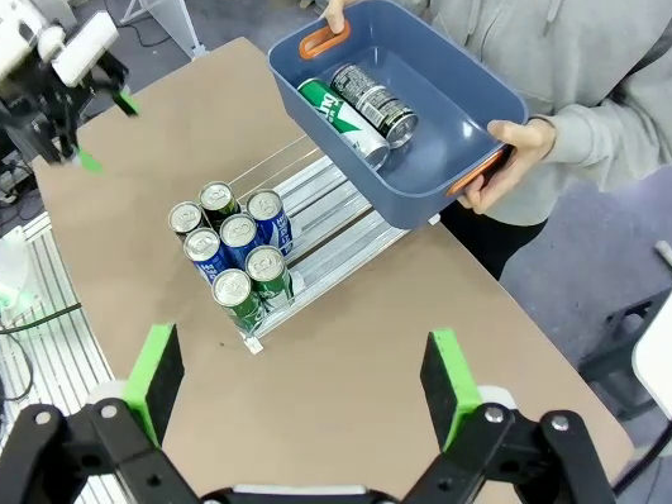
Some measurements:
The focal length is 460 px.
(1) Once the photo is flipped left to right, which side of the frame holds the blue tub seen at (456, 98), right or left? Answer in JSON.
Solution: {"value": "left"}
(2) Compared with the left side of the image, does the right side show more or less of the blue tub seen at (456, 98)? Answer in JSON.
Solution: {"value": "more"}
